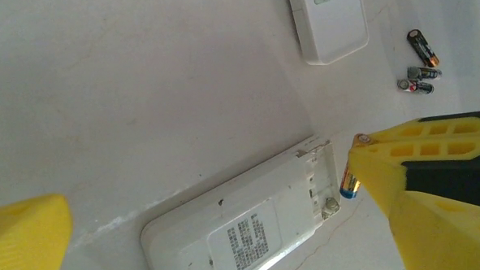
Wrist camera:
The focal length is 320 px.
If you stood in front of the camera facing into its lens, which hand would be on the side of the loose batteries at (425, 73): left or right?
left
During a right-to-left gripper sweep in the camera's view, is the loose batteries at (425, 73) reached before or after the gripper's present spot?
before
